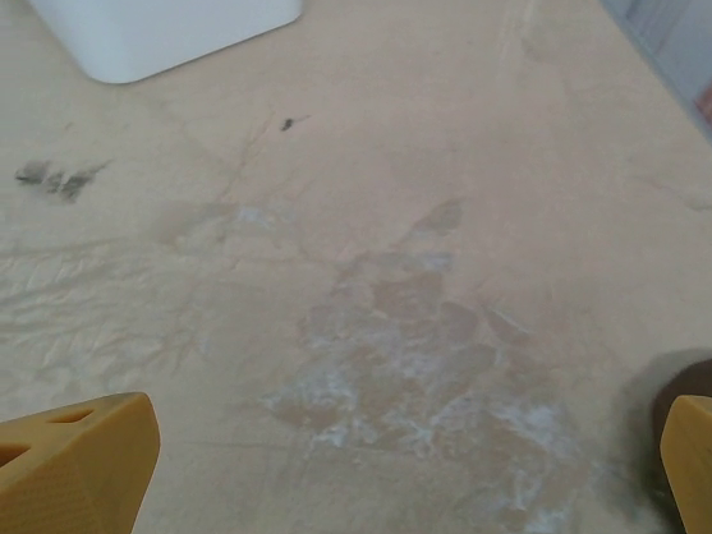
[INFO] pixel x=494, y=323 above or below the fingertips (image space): Above
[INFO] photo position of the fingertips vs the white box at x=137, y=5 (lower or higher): Lower
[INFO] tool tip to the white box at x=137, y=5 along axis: 16.8cm
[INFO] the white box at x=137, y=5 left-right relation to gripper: Left
